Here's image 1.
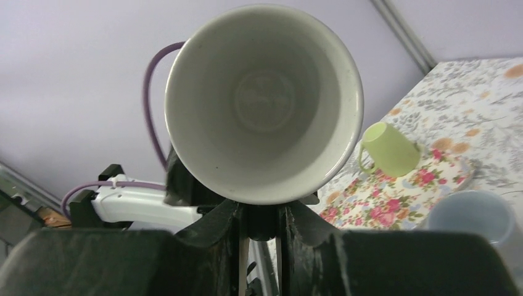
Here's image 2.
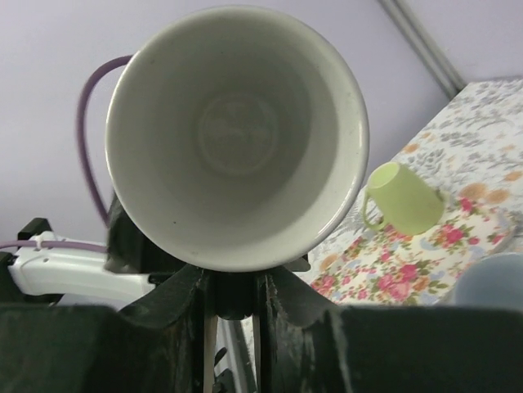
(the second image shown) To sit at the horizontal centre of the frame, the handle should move left.
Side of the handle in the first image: right.
